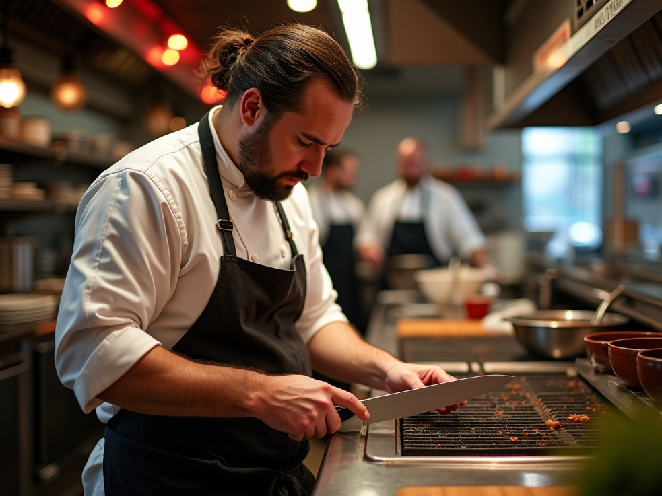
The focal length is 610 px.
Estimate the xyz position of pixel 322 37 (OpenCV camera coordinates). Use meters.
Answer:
(-0.02, -0.44, 1.28)

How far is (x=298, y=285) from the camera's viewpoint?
140cm

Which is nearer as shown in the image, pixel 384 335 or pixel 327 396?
pixel 327 396

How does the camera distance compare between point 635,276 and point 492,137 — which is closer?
point 635,276

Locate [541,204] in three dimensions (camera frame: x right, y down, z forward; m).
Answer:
(3.18, -0.66, 9.21)

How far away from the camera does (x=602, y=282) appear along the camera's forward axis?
212 centimetres

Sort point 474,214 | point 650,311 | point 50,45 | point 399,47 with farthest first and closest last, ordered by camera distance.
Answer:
point 474,214, point 50,45, point 399,47, point 650,311

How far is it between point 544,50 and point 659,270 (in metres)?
0.84

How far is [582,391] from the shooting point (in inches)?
54.0

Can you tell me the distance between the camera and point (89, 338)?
101 cm

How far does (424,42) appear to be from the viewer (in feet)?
7.93

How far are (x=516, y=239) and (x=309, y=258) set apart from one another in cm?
504

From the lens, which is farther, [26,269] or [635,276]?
[26,269]

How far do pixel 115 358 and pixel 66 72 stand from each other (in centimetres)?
255

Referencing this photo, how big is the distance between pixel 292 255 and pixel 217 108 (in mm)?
379

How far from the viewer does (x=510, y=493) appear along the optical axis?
33.7 inches

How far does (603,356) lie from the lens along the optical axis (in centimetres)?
127

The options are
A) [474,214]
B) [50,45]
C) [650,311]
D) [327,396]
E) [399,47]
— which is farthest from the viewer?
[474,214]

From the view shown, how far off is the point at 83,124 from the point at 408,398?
499cm

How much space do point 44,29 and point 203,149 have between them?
3144 millimetres

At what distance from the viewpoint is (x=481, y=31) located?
2368 mm

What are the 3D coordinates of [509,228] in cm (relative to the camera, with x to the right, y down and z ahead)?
(208, -23, 712)

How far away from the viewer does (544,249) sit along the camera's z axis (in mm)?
5848
